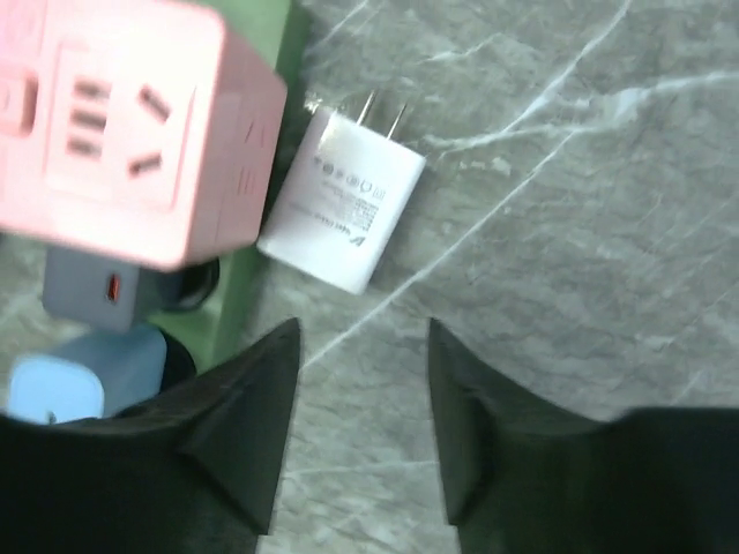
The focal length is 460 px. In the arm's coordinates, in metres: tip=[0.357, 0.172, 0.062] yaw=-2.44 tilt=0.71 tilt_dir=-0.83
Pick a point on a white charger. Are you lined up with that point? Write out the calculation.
White charger: pixel (350, 184)
Spot straight below the gripper: (371, 296)
Offset right in the image ≈ -0.006 m
Offset up in the image ≈ 0.048 m
Image right, in the arm's axes = (cos(yaw), sin(yaw)) = (cos(-2.44), sin(-2.44)) = (-0.764, -0.645)
Image up, in the arm's axes = (-sin(yaw), cos(yaw)) = (0.645, -0.764)
Move = offset right * image right + offset up * image up = -0.006 * (-0.764, -0.645) + 0.048 * (0.645, -0.764) = (0.036, -0.033) m
Target = tip + move = (0.357, 0.172) + (0.036, -0.033) = (0.393, 0.139) m
Distance to move = sqrt(0.036^2 + (-0.033)^2) = 0.049 m
Lined up (within 0.02 m)? 0.049 >= 0.02, so no
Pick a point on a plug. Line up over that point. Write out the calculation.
Plug: pixel (142, 109)
Spot straight below the gripper: (371, 296)
Offset right in the image ≈ -0.045 m
Offset up in the image ≈ 0.063 m
Image right, in the arm's axes = (cos(yaw), sin(yaw)) = (cos(-2.44), sin(-2.44)) = (-0.764, -0.645)
Image up, in the arm's axes = (-sin(yaw), cos(yaw)) = (0.645, -0.764)
Move = offset right * image right + offset up * image up = -0.045 * (-0.764, -0.645) + 0.063 * (0.645, -0.764) = (0.075, -0.019) m
Target = tip + move = (0.357, 0.172) + (0.075, -0.019) = (0.432, 0.153) m
Distance to move = sqrt(0.075^2 + (-0.019)^2) = 0.077 m
Lined up before the move (within 0.02 m)? 0.077 >= 0.02, so no
